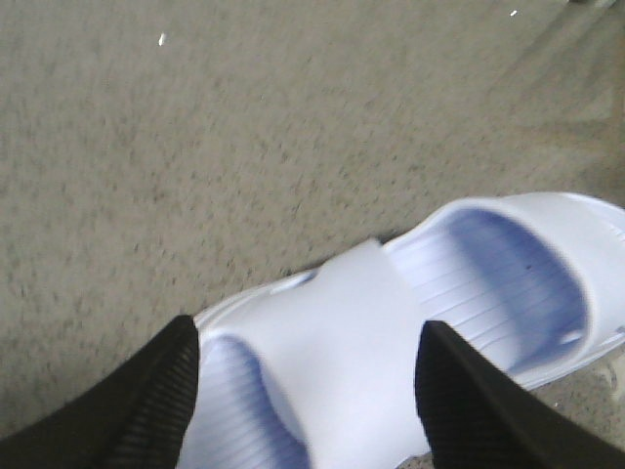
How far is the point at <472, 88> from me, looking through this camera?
The camera is 0.485 m from the point at <472, 88>.
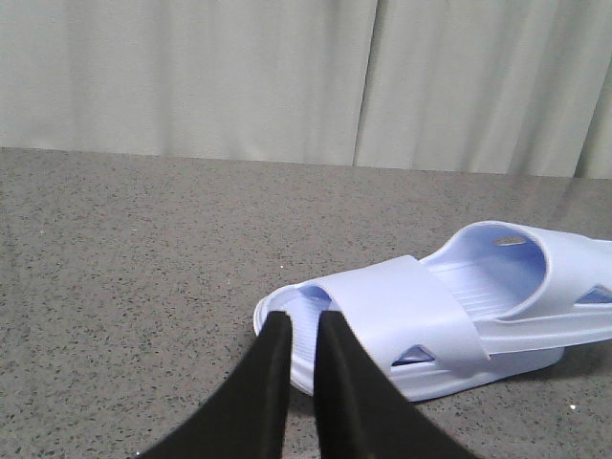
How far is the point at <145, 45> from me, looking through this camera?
The camera is 0.528 m from the point at <145, 45>.
